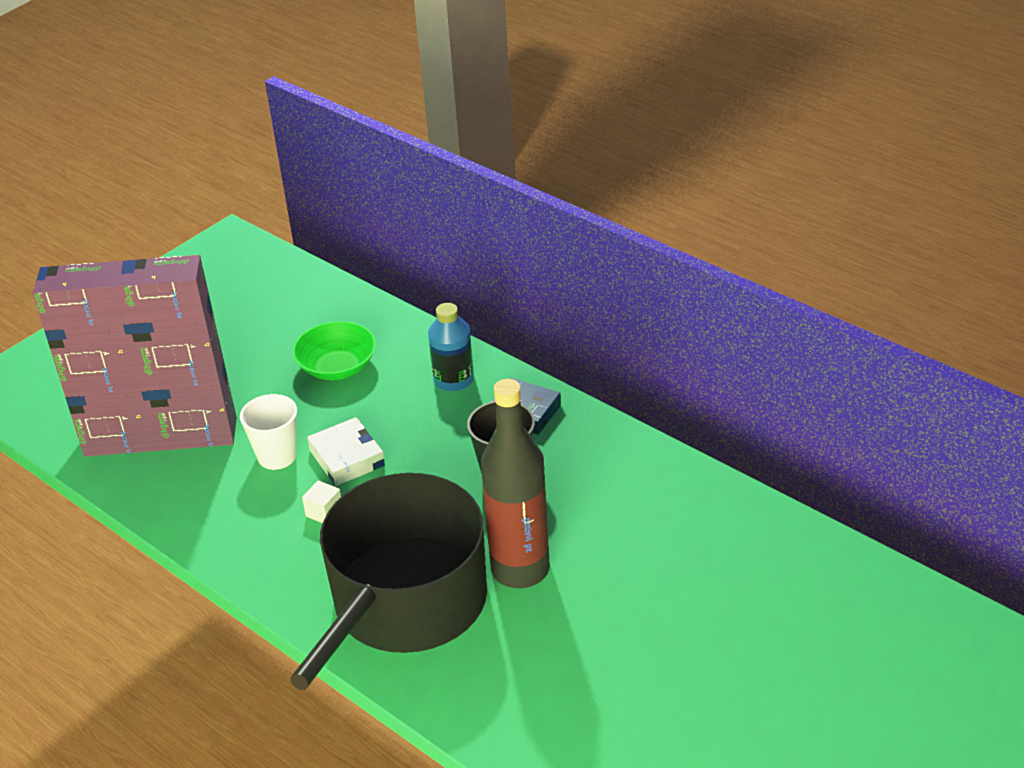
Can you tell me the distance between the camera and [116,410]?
2.16 m

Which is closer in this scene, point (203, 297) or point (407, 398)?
point (203, 297)

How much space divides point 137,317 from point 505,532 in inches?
22.53

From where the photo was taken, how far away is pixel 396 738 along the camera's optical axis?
2.66 metres

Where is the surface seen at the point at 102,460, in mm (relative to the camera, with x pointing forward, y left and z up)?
(2204, 576, -108)

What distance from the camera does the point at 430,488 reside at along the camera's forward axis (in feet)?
6.53

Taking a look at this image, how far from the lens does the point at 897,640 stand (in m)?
1.88

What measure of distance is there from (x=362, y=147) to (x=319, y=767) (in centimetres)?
103.0

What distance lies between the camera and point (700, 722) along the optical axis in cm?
180.4

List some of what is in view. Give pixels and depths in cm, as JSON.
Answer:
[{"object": "bowl", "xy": [334, 350], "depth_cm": 235.7}]

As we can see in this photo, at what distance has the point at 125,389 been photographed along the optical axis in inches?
84.15

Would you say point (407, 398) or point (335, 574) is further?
point (407, 398)

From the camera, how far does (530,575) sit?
1.97 meters

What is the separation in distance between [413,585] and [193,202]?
2.21 meters

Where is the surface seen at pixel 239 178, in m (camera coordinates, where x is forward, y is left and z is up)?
(4.035, 0.701, 0.529)

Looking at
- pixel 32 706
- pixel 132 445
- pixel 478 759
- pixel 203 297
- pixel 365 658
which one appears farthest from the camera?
pixel 32 706

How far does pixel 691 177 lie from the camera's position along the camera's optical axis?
3.92 m

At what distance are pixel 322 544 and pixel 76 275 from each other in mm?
502
